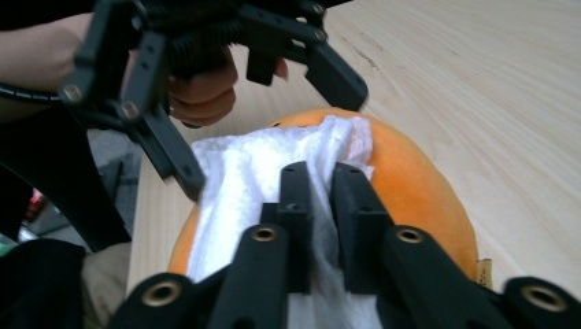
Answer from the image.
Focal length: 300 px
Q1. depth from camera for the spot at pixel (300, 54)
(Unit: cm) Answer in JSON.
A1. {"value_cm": 16.4}

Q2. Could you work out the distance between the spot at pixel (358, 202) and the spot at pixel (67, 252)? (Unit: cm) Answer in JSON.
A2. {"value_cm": 36.0}

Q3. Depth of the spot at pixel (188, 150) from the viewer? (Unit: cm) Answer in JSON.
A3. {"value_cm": 12.2}

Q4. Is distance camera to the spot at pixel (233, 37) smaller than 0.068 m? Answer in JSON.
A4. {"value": false}

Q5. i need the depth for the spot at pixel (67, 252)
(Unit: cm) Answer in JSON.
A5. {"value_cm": 31.4}

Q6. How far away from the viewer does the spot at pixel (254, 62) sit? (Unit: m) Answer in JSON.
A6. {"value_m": 0.180}

